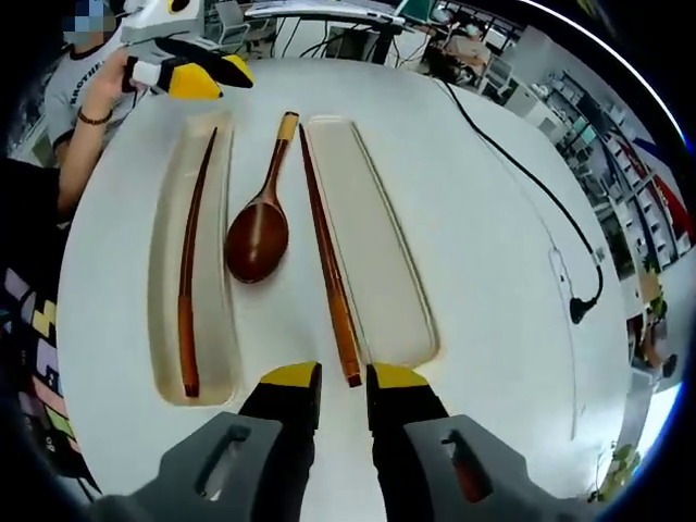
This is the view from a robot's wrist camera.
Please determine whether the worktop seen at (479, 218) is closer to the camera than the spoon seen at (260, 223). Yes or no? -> no
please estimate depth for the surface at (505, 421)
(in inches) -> 4.9 inches
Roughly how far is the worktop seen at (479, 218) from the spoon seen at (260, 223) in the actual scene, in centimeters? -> 19.9 centimeters
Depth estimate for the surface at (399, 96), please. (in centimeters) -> 27.8 centimeters
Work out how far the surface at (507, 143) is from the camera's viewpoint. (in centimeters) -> 31.5 centimeters
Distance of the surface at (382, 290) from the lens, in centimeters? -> 14.9 centimeters
